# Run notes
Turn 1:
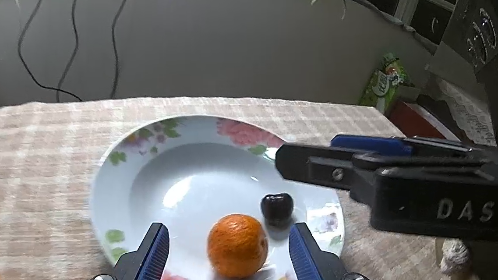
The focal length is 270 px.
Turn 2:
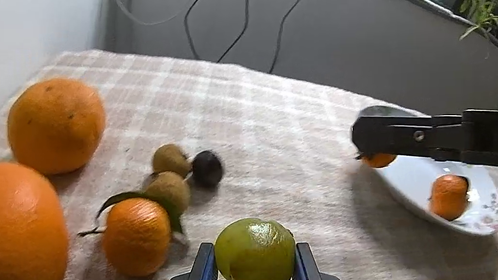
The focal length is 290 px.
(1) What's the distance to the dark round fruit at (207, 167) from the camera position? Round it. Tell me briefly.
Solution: The camera is 19 centimeters from the dark round fruit at (207, 167).
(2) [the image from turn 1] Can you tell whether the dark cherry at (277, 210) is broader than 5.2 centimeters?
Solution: Nope
